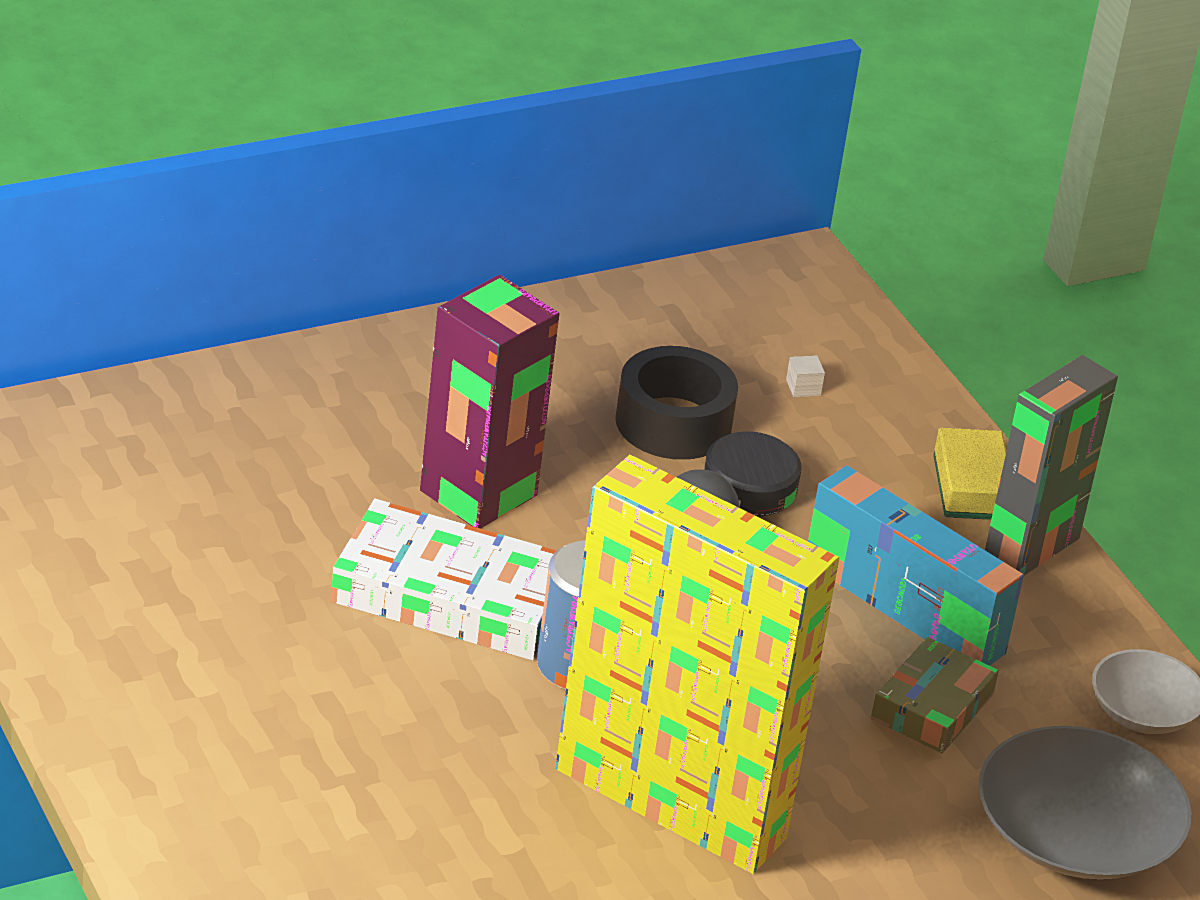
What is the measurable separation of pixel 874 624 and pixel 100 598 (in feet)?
2.159

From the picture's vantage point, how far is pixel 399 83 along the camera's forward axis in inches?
196.95

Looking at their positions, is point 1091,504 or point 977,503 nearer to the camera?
point 977,503

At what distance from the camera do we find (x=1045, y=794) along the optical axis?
3085 mm

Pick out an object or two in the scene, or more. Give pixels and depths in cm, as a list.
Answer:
- box [693,661]: 290.2 cm

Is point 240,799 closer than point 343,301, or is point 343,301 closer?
point 240,799

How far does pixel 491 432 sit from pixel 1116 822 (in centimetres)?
62.0

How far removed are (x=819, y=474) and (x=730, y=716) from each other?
526 mm

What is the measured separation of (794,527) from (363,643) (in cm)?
42.1

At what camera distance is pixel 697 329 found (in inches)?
139.62

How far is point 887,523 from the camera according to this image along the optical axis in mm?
3203

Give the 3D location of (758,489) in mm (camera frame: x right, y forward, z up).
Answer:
(139, 3314, -35)

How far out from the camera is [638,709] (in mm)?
2963

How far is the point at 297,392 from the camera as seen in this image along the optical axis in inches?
134.11

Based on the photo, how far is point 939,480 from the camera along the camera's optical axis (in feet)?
11.140

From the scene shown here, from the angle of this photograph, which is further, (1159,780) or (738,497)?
(738,497)

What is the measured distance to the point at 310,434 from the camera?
3.361m

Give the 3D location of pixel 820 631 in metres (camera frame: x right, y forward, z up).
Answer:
(0.168, 2.871, -0.138)
